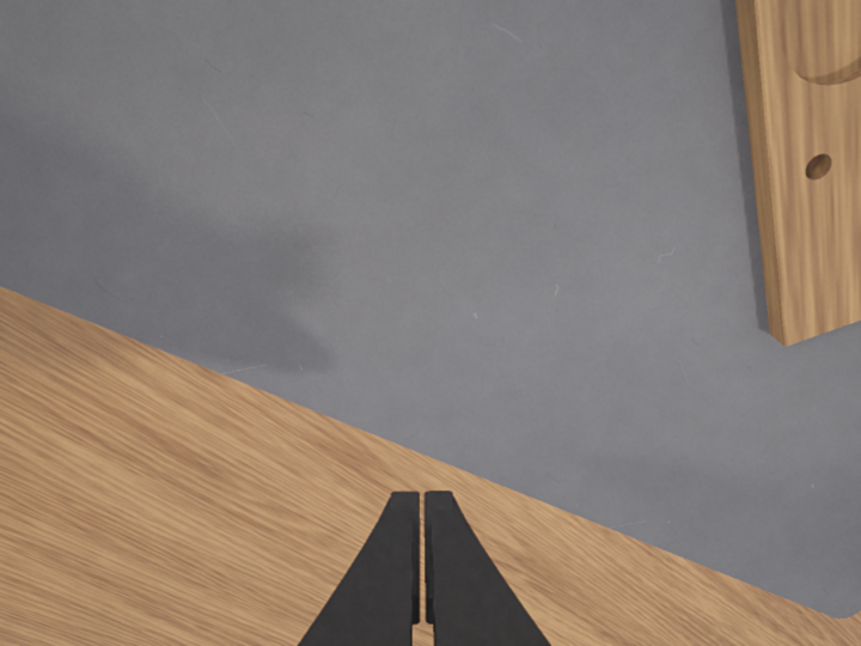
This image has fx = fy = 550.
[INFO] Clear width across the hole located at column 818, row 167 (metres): 0.007m
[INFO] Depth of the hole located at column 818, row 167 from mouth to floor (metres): 0.005m
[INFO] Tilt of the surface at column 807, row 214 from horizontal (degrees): 0 deg
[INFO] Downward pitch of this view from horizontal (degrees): 60 deg
